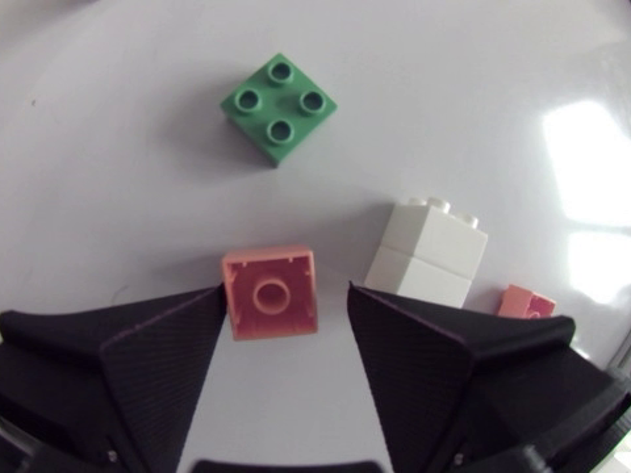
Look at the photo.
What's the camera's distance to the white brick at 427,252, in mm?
101 mm
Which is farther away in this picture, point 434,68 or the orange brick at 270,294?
Point 434,68
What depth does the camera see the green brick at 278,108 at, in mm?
98 mm
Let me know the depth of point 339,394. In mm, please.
138 mm
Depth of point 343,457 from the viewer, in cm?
14.6 cm
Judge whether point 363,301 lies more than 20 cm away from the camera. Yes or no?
No
